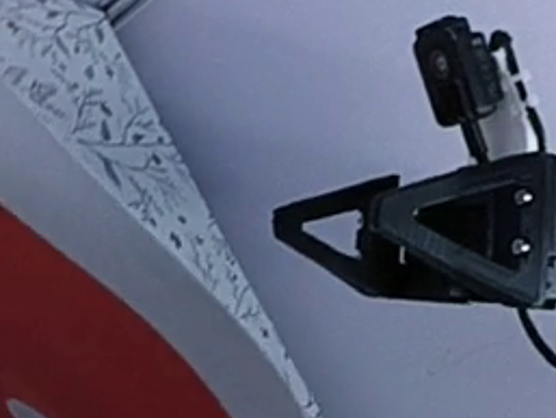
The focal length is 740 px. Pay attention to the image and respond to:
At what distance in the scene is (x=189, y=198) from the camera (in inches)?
30.22

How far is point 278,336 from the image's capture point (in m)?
0.782

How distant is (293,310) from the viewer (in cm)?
81.7

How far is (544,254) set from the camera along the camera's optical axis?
289 millimetres

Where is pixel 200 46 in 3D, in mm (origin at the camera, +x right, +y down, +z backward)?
(-94, -196, -873)

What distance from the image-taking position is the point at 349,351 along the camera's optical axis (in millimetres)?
792

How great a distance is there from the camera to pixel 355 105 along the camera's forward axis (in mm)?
800

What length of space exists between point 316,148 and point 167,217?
20.0cm

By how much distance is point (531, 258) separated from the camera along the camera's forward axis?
290 millimetres

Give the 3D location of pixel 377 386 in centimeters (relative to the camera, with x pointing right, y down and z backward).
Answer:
(10.8, 19.2, -78.0)

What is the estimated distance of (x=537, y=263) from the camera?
289mm

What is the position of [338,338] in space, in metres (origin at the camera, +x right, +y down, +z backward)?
(0.066, 0.142, -0.796)

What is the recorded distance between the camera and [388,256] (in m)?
0.382

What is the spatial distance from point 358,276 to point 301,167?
1.459ft
